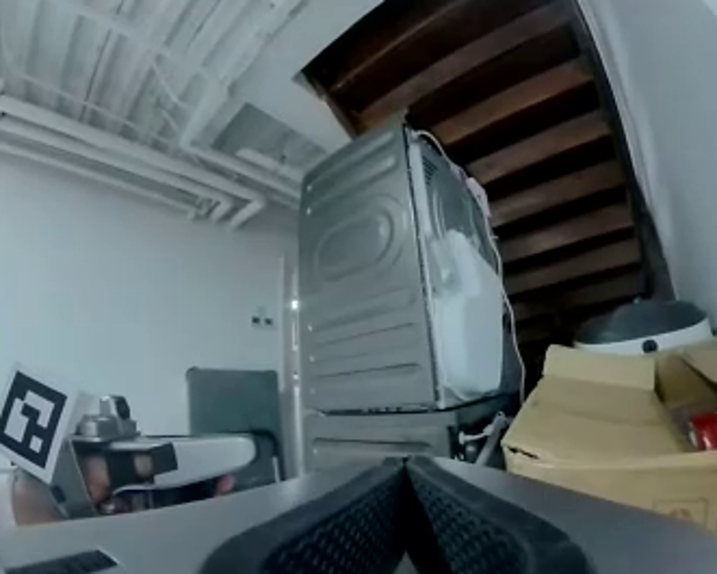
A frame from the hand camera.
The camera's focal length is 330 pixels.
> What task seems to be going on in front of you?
Unclear; no task is evident
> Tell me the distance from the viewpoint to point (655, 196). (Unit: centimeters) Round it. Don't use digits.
one hundred thirty-six centimetres
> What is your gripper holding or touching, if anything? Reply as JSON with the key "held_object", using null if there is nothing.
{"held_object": null}
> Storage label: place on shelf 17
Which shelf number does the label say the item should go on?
Shelf 17
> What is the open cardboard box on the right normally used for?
It is normally used for storing or carrying things.
